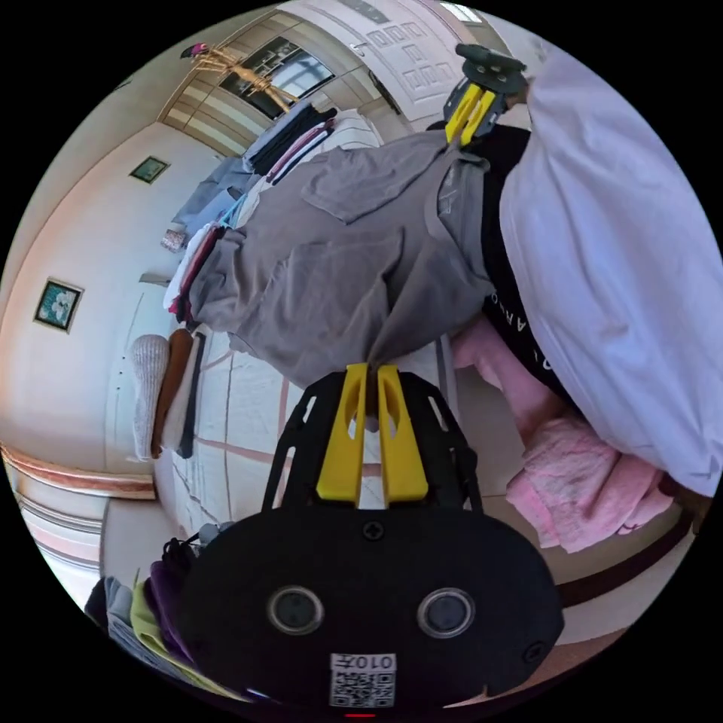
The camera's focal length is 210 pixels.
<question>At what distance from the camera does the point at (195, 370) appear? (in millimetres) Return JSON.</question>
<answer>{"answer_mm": 515}</answer>
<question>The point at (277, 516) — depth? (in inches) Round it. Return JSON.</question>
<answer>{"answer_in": 2}</answer>
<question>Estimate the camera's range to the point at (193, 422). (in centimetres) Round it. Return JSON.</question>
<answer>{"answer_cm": 49}</answer>
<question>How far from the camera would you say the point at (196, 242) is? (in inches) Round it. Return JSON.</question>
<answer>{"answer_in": 20}</answer>
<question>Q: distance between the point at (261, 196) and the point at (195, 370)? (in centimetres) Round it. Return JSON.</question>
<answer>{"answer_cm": 71}</answer>
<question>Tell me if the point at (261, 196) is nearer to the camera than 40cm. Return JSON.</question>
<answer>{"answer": false}</answer>
